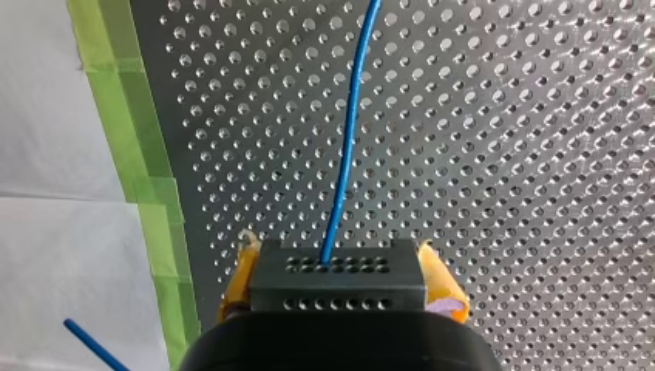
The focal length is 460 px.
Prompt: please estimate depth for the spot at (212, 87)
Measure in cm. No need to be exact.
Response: Approximately 37 cm.

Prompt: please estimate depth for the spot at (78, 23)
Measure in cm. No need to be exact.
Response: Approximately 36 cm.

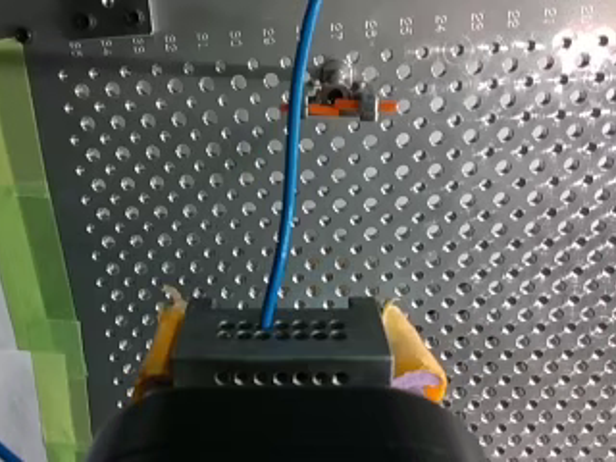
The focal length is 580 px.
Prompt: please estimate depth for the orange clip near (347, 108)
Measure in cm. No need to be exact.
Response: Approximately 20 cm.

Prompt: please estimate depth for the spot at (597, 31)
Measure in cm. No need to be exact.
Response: Approximately 34 cm.

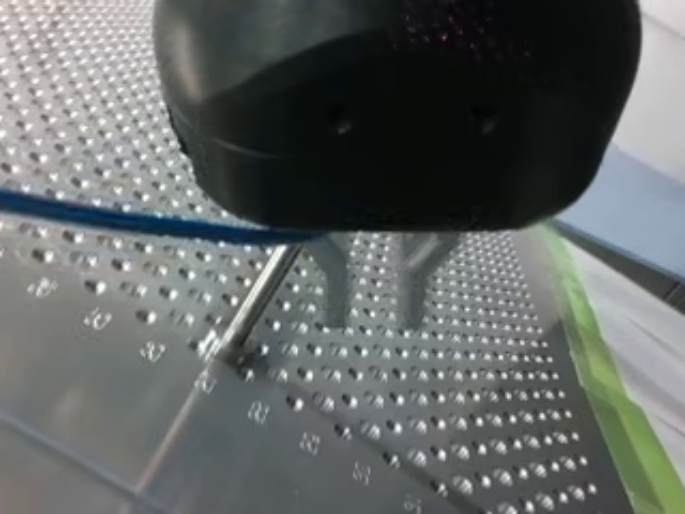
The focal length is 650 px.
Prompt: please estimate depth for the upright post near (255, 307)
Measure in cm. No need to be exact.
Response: Approximately 22 cm.

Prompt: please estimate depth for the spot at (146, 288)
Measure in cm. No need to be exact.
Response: Approximately 24 cm.

